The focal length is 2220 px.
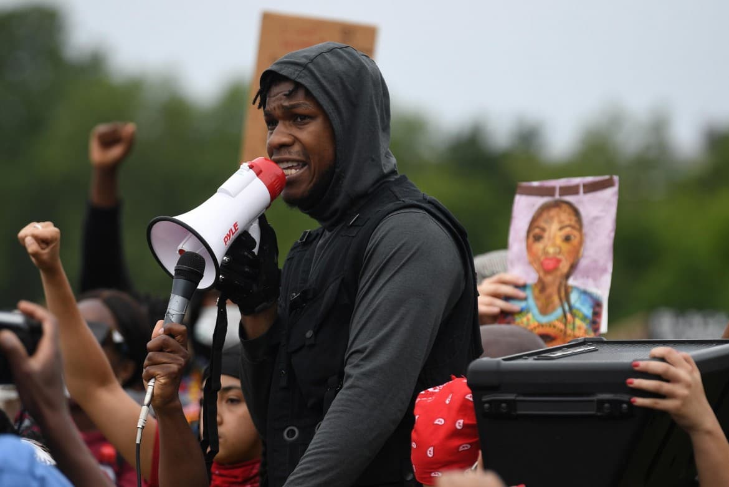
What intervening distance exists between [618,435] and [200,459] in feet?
5.95

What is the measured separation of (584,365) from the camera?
187 inches

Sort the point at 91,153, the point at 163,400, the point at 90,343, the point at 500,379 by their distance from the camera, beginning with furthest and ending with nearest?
the point at 91,153
the point at 90,343
the point at 163,400
the point at 500,379

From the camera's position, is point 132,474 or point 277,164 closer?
point 277,164

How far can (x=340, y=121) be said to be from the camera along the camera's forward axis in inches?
238

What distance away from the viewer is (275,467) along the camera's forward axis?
6.02 meters

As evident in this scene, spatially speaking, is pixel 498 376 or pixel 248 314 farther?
pixel 248 314

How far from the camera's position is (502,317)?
8.10m

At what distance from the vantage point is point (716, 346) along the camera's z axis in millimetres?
5379

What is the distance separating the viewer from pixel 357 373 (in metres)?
5.39

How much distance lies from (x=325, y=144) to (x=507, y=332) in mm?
1543

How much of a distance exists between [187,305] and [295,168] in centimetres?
76

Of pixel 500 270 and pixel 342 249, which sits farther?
pixel 500 270

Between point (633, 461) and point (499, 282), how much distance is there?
131 inches

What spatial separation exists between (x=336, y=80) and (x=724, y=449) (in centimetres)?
169

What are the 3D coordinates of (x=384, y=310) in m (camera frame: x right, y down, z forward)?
(0.05, 0.16, 5.50)

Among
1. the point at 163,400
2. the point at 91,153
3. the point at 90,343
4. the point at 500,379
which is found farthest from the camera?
the point at 91,153

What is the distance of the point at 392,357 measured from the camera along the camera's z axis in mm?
5406

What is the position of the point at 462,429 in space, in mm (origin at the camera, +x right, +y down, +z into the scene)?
(227, 434, 5176)

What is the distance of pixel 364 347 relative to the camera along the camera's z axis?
5449mm

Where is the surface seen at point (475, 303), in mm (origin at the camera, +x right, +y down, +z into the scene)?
(304, 164, 6082)

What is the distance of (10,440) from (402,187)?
221 cm

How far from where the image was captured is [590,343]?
236 inches
